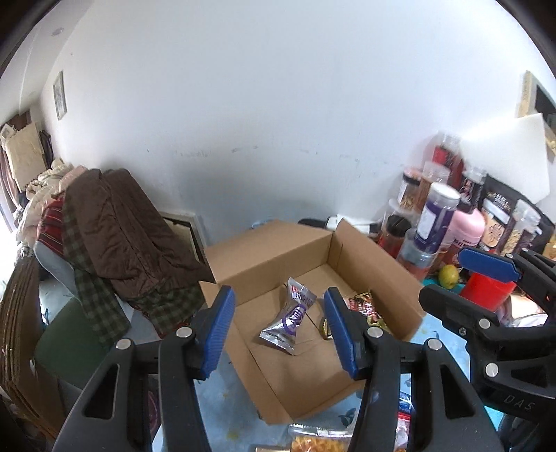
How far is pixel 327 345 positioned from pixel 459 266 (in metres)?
0.364

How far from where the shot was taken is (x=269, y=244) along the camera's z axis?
0.418 m

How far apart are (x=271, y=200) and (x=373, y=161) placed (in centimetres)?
32.3

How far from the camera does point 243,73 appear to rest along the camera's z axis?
42.6 centimetres

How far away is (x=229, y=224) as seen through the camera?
781 millimetres

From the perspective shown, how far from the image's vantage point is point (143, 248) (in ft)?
2.093

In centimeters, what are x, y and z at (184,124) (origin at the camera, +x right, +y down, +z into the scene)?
(-30.2, -35.9, 57.7)

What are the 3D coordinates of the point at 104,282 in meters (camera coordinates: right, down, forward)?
(-0.520, 0.143, 0.475)

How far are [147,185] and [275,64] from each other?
0.756 m

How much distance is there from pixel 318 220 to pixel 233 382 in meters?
0.471

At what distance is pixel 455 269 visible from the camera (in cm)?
34.9

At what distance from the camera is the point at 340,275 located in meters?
0.416

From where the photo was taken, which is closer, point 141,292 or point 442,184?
point 442,184

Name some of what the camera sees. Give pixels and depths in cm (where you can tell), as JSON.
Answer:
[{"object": "chair", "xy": [72, 346]}, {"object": "open cardboard box", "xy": [264, 257], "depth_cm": 35.6}]

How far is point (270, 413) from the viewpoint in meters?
0.159

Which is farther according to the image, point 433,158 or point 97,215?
point 97,215

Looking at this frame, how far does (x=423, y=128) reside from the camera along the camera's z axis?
35.5 cm

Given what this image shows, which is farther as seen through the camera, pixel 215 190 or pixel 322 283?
pixel 215 190
